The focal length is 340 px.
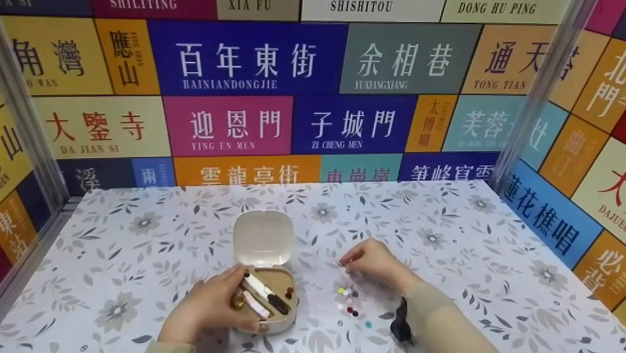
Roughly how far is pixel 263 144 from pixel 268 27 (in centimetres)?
28.6

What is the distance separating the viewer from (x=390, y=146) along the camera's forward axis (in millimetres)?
925

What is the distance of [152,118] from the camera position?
769 millimetres

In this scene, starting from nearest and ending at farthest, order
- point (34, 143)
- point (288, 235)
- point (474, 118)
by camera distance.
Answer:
point (288, 235) → point (34, 143) → point (474, 118)

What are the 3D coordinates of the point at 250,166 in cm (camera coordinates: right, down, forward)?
(-16.7, -2.6, 88.6)

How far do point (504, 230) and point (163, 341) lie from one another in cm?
78.5

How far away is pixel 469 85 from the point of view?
33.66 inches

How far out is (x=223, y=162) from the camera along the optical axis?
2.856ft

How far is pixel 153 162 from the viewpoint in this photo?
839 mm

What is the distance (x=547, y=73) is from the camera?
837 mm

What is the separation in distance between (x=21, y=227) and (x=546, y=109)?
1.265m

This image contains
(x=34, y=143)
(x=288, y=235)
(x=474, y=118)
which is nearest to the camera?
(x=288, y=235)

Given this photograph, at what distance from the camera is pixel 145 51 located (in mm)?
674

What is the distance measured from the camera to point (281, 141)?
2.822 ft

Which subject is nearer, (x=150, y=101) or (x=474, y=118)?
(x=150, y=101)

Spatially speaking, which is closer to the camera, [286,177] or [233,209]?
[233,209]

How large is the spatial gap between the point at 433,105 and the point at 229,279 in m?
0.644

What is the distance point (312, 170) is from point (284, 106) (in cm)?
20.7

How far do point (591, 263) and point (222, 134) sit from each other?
2.867ft

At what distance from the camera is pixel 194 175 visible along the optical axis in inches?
34.48

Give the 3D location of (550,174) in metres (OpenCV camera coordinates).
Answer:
(0.576, -0.007, 0.876)

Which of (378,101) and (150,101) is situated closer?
(150,101)

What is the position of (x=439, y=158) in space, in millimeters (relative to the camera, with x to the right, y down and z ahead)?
(351, -53, 975)
